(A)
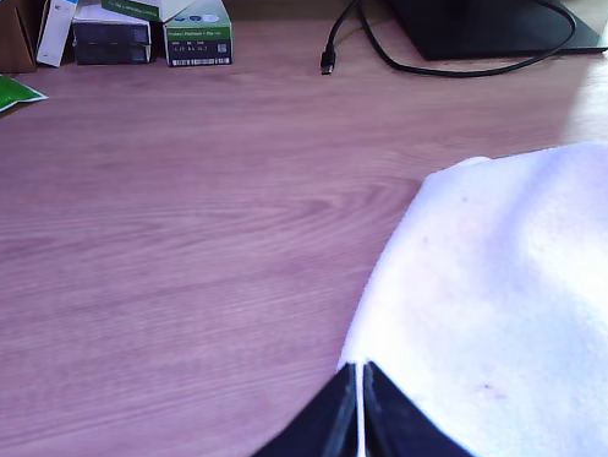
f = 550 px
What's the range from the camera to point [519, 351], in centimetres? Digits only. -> 23.9
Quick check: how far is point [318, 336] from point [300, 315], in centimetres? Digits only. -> 1.5
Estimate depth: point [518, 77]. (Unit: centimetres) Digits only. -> 45.8
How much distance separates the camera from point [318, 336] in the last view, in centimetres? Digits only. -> 25.2
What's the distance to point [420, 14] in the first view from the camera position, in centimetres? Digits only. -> 52.7
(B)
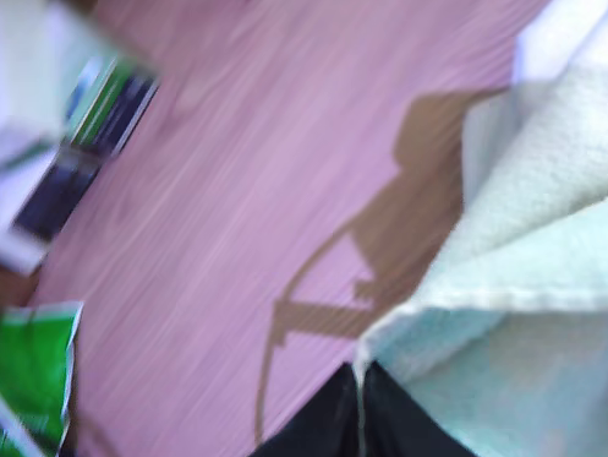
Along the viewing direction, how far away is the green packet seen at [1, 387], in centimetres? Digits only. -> 32.4
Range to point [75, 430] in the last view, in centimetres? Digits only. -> 31.8
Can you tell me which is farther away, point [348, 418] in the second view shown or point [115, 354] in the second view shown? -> point [115, 354] in the second view shown
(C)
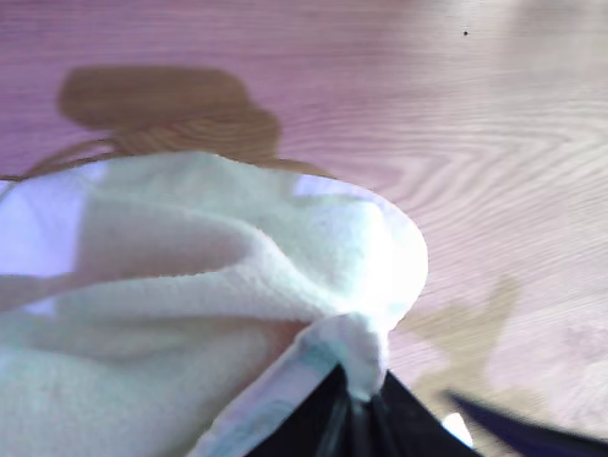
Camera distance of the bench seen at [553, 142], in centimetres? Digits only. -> 39.1
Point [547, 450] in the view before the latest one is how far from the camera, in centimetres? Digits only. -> 17.8
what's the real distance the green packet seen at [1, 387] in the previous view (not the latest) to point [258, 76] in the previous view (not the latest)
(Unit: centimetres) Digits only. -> 22.7
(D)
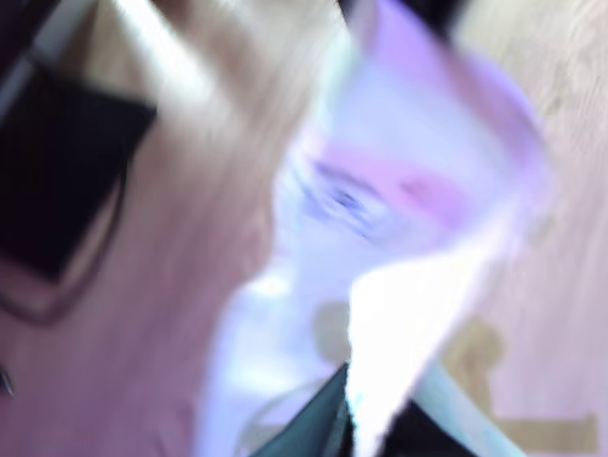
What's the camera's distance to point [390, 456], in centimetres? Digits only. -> 8.9
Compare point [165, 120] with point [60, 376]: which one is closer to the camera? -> point [60, 376]
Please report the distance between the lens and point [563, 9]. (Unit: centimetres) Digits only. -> 42.9
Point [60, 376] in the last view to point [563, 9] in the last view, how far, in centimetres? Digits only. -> 48.7
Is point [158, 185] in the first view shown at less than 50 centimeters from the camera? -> Yes.
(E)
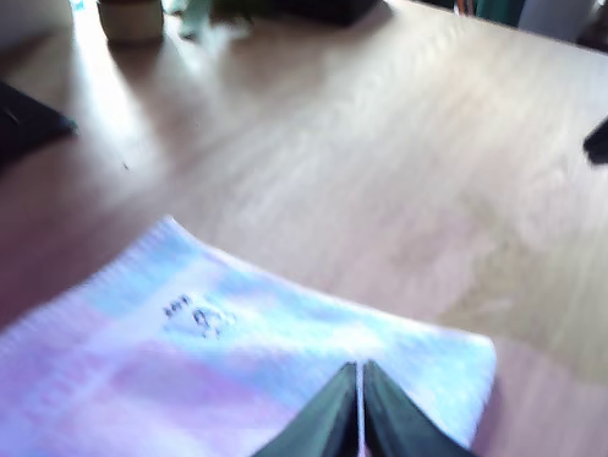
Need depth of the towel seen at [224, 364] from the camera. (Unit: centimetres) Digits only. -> 29.7
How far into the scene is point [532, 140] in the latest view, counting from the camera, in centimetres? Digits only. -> 48.5
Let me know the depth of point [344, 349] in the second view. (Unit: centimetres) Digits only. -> 23.5
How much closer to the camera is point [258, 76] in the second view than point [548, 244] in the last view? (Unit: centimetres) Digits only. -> 10.4
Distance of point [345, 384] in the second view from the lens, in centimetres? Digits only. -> 11.6
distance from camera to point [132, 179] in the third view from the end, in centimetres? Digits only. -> 29.8
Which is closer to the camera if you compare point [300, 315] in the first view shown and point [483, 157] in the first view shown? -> point [300, 315] in the first view shown
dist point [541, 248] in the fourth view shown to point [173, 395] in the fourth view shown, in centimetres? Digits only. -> 27.9
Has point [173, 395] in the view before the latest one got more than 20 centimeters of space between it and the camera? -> Yes.
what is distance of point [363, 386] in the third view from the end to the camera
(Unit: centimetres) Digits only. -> 11.4
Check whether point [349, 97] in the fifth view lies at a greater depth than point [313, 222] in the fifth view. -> Yes.
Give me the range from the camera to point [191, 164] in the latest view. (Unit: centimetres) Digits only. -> 44.1
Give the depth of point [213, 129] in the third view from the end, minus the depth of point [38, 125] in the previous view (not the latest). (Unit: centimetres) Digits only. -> -25.0
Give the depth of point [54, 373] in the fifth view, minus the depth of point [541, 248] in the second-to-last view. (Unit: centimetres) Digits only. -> -6.0
